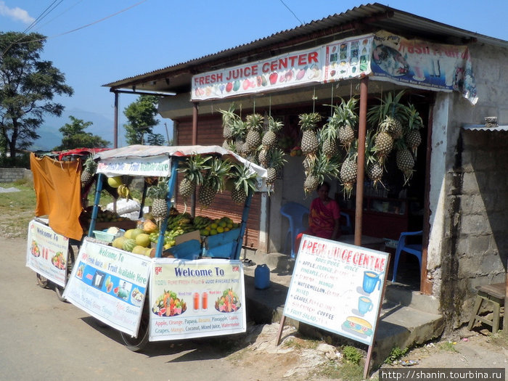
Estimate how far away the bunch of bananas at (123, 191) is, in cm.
740.2
